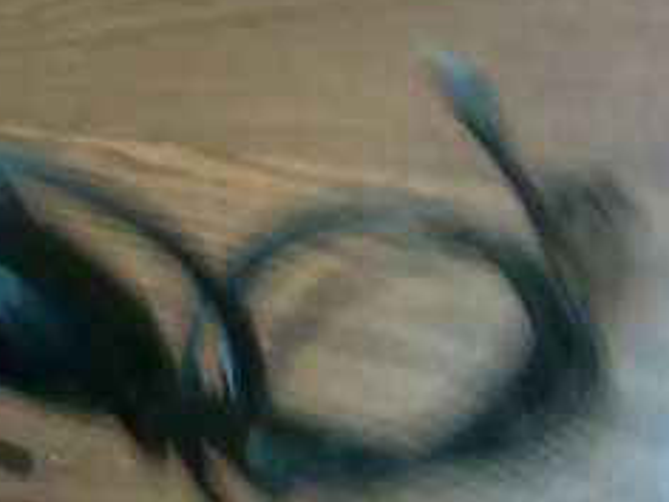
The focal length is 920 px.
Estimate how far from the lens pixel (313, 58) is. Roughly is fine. Somewhere near 18 inches.
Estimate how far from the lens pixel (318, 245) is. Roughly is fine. Somewhere near 16 inches.
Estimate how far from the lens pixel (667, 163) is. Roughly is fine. Somewhere near 15 inches.
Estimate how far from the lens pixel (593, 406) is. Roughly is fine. Somewhere near 13 inches.
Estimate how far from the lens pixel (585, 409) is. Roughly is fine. Somewhere near 13 inches.
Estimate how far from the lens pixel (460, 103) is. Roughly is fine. Somewhere near 16 inches.
